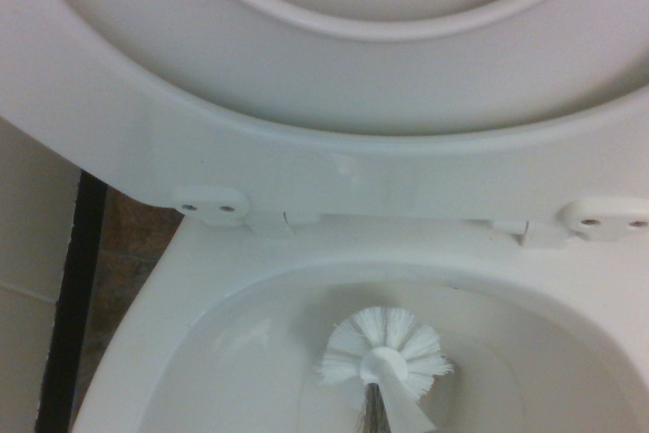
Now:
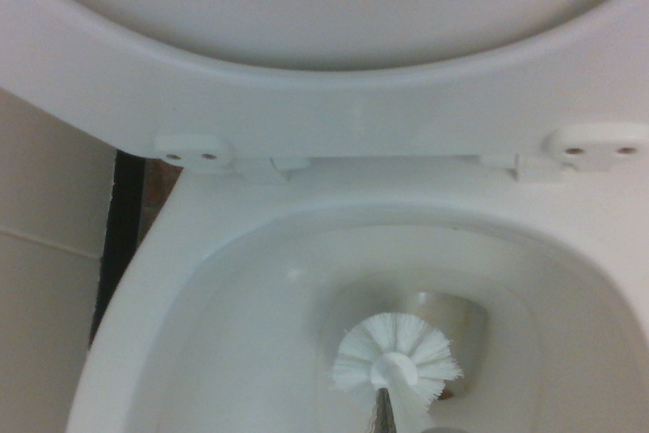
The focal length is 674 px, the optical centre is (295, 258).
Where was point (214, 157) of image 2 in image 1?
[232, 210]
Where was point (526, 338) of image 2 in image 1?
[502, 396]
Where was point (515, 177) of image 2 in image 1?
[521, 243]
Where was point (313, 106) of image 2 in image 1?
[347, 167]
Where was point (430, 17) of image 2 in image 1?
[481, 92]
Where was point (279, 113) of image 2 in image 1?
[310, 171]
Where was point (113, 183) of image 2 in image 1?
[73, 225]
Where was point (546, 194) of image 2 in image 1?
[549, 260]
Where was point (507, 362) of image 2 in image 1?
[482, 418]
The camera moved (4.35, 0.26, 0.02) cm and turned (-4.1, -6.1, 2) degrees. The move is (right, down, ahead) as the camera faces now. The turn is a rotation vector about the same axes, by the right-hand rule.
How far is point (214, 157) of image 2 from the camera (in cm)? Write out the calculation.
In image 1: (232, 210)
Lens distortion: small
Corrected for the turn = (232, 210) rotated by (4.1, 6.1, -2) degrees = (301, 162)
Parallax in x = 301 − 214 = 87 px
Pixels from centre = 301 − 295 = 6 px
Depth = (focal length × move right − pixels from centre × move ahead) / parallax = (674 × 4.35 − 6 × 0.02) / 87 = (2931.9 − 0.12) / 87 = 2931.78 / 87 = 33.7 cm
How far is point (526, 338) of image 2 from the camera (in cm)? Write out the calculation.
In image 1: (502, 396)
Lens distortion: small
Corrected for the turn = (502, 396) rotated by (4.1, 6.1, -2) degrees = (585, 342)
Parallax in x = 585 − 526 = 59 px
Pixels from centre = 585 − 295 = 290 px
Depth = (focal length × move right − pixels from centre × move ahead) / parallax = (674 × 4.35 − 290 × 0.02) / 59 = (2931.9 − 5.8) / 59 = 2926.1 / 59 = 49.6 cm
